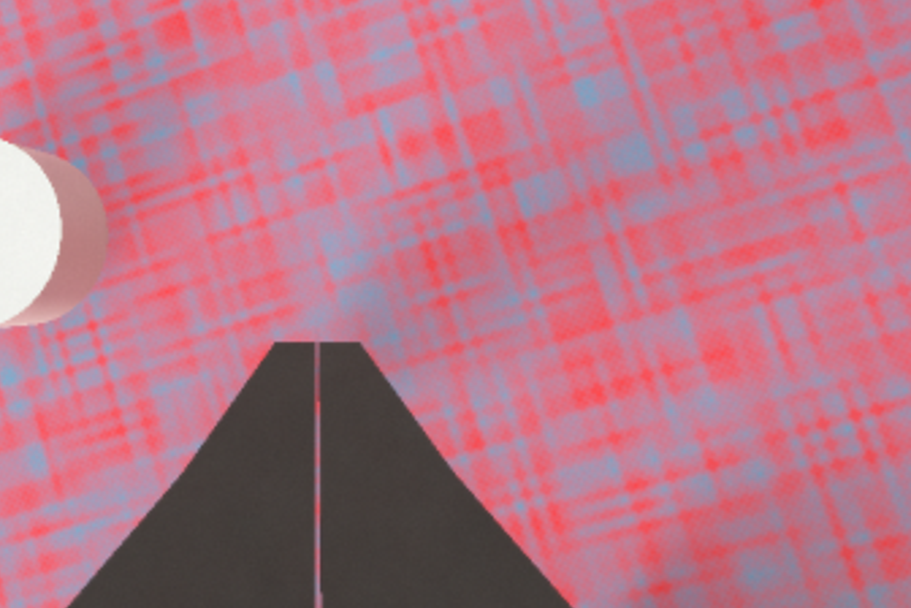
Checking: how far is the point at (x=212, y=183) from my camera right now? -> 18.3 centimetres
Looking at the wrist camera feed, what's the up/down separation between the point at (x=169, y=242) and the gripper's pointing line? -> 1.5 centimetres up
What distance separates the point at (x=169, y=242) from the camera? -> 18.4 centimetres
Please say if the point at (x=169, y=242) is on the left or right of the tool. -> left
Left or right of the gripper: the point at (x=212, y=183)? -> left
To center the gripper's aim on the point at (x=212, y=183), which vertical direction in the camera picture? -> up
